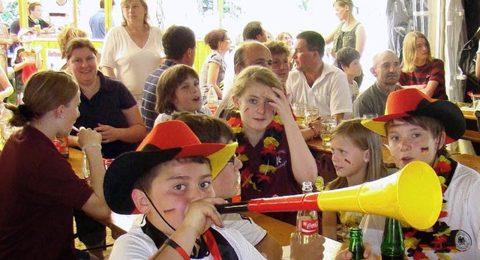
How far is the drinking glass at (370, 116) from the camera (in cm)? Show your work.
Edge pixels: (362, 116), (378, 116)
Real size ≈ 11.1 cm
Apparent size = 378 - 362 = 16 px
Focal length ≈ 610 px
Distance = focal length × real size / apparent size = 610 × 11.1 / 16 = 423.2 cm
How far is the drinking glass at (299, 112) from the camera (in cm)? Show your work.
Edge pixels: (300, 102), (299, 124)
Real size ≈ 18.1 cm
Apparent size = √((300 - 299)² + (124 - 102)²) = 22 px
Distance = focal length × real size / apparent size = 610 × 18.1 / 22 = 501.9 cm
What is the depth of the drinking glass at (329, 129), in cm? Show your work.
Edge pixels: (329, 117), (328, 146)
Real size ≈ 23.0 cm
Apparent size = √((329 - 328)² + (146 - 117)²) = 29 px
Distance = focal length × real size / apparent size = 610 × 23.0 / 29 = 483.8 cm
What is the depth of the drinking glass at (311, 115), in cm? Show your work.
Edge pixels: (307, 106), (307, 125)
Real size ≈ 15.0 cm
Apparent size = 125 - 106 = 19 px
Distance = focal length × real size / apparent size = 610 × 15.0 / 19 = 481.6 cm
